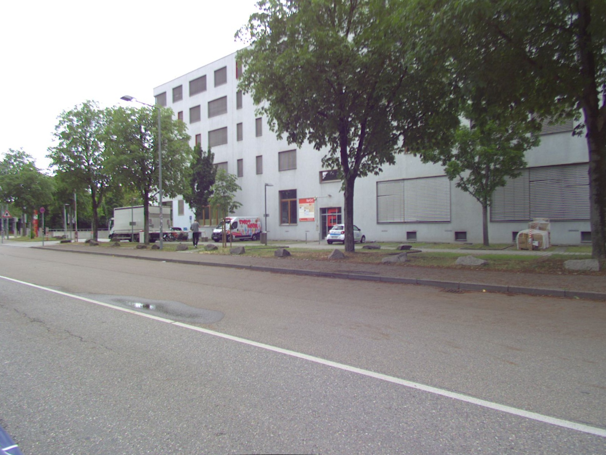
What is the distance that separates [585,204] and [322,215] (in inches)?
746

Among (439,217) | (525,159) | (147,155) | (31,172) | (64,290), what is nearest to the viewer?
(64,290)

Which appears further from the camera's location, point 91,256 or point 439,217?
point 439,217

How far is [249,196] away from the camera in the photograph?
133 ft

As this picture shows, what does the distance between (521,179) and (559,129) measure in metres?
3.48

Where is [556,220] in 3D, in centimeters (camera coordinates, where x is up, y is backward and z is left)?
(45, -2491, -1591)

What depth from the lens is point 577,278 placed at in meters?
9.28

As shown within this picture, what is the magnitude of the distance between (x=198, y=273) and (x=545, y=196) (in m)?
23.0

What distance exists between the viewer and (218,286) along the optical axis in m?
9.84

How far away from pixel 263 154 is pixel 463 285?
32.4m

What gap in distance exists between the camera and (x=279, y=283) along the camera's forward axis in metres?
10.1

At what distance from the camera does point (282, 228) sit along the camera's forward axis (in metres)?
37.9

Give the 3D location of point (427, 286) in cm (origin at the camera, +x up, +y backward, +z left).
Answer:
(-140, -941, -300)

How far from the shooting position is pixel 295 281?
1043cm

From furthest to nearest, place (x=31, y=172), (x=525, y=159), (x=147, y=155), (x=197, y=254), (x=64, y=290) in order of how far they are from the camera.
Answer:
(x=31, y=172) > (x=525, y=159) > (x=147, y=155) > (x=197, y=254) > (x=64, y=290)

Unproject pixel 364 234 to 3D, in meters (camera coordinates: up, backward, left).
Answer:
(-0.54, -32.47, -5.21)

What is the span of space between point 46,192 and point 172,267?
35473mm

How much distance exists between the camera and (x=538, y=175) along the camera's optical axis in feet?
83.0

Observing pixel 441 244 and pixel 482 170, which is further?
pixel 441 244

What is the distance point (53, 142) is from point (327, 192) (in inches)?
913

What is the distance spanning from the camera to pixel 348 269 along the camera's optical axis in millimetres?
12003

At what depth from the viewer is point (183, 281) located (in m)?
10.7

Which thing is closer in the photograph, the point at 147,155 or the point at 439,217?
the point at 147,155
